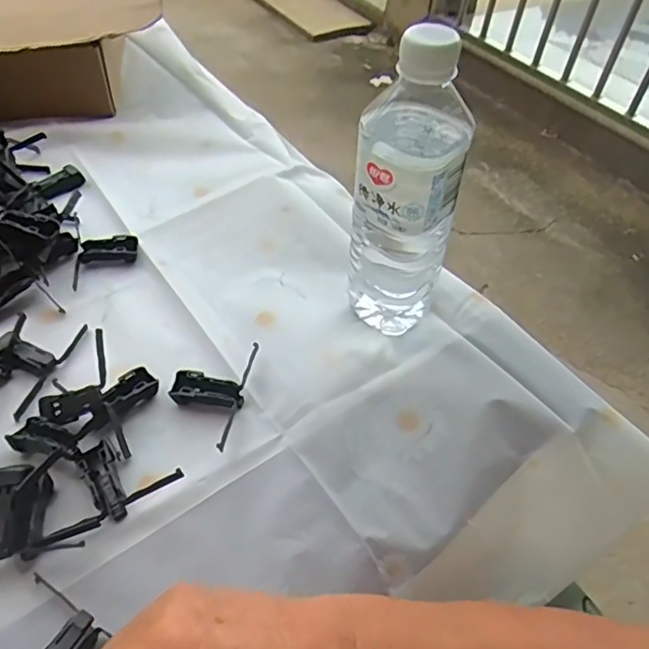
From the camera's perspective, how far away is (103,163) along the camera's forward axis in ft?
1.863

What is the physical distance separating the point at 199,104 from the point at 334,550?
0.520 meters

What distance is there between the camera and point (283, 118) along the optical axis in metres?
2.117

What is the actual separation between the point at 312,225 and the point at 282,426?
205mm

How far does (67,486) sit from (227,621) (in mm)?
167

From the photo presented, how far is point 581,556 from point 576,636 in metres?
0.089

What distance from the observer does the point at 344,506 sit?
340 millimetres

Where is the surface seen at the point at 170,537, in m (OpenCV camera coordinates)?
(-0.089, 0.123, 0.330)

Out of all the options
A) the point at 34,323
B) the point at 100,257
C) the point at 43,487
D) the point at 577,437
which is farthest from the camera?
the point at 100,257

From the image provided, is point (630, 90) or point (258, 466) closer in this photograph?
point (258, 466)

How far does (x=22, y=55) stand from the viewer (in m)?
0.581

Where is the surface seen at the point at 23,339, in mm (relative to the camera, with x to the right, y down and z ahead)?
(-218, 11, 413)

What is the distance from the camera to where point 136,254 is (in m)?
0.484

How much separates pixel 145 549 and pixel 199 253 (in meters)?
0.252

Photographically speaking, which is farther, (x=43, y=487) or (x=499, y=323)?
(x=499, y=323)

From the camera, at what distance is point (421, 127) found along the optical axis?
0.362m

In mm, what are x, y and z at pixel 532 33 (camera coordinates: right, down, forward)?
(635, -888, 1746)

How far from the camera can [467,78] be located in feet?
6.577

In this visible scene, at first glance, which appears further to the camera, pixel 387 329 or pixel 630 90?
pixel 630 90

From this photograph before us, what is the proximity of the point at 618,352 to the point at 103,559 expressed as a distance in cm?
110.3

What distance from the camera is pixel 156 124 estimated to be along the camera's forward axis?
61.2 centimetres

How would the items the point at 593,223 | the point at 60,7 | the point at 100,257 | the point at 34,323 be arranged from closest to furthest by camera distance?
1. the point at 34,323
2. the point at 100,257
3. the point at 60,7
4. the point at 593,223

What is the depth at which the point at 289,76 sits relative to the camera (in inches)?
79.49
